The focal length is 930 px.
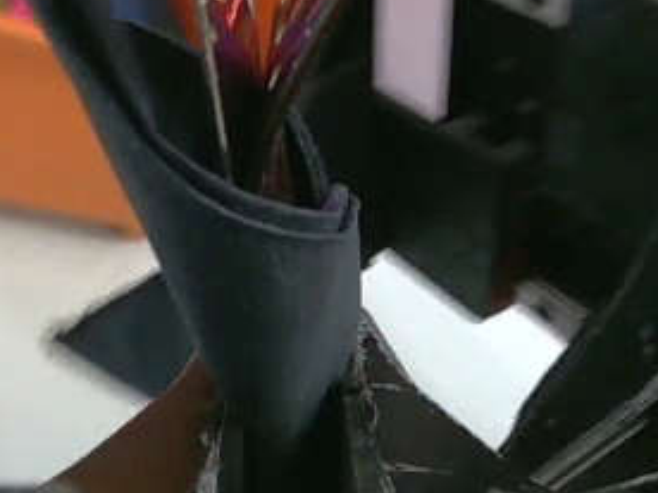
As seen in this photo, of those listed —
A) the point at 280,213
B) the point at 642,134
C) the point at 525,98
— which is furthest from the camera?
the point at 525,98

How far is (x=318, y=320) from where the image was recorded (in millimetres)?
103

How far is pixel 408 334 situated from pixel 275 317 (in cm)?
63.5

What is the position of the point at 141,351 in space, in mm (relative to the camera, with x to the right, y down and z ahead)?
(-46, 25, 227)

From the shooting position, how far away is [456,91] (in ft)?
0.738

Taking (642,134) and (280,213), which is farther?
(642,134)

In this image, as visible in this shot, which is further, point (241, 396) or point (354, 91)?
point (354, 91)

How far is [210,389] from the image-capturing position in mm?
106

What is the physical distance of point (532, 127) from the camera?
213 millimetres

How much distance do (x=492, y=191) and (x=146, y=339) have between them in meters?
0.090

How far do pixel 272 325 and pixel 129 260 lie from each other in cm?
53.8

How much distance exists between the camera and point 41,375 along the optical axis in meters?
0.533

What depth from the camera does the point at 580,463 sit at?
0.170 metres

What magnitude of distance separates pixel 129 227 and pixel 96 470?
0.545m

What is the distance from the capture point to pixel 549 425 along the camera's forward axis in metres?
0.166

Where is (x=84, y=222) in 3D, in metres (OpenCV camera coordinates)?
(-0.164, -0.016, 0.620)

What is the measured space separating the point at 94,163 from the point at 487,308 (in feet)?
1.202

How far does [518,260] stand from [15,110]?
0.352 metres

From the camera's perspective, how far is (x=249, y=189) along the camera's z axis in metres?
0.096

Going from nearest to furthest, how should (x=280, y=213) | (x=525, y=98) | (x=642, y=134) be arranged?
1. (x=280, y=213)
2. (x=642, y=134)
3. (x=525, y=98)

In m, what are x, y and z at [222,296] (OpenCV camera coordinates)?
(-0.011, 0.005, 0.097)

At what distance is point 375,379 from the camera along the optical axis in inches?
4.34
